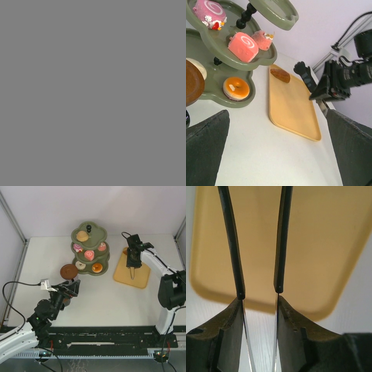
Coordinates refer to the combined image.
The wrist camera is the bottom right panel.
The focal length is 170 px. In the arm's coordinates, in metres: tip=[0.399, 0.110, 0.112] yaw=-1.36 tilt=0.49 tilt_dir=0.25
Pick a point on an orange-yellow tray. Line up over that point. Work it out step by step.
Orange-yellow tray: pixel (329, 244)
Spot straight below the gripper: (262, 263)
Error right in the image ≈ 0.091 m
Error up in the image ≈ 0.029 m
Image right, in the arm's axes = (cos(yaw), sin(yaw)) = (cos(-1.36), sin(-1.36)) = (0.209, -0.978)
Image up, in the arm's axes = (-sin(yaw), cos(yaw)) = (0.978, 0.209)
Move = error right · image right + error up · image up = 0.091 · (0.209, -0.978) + 0.029 · (0.978, 0.209) = (0.047, -0.083) m
Goal = tip + move = (0.399, 0.110) + (0.047, -0.083) = (0.446, 0.027) m
Length of the move = √(0.047² + (-0.083)²) = 0.095 m
Already lined up (within 0.02 m)? 0.095 ≥ 0.02, so no
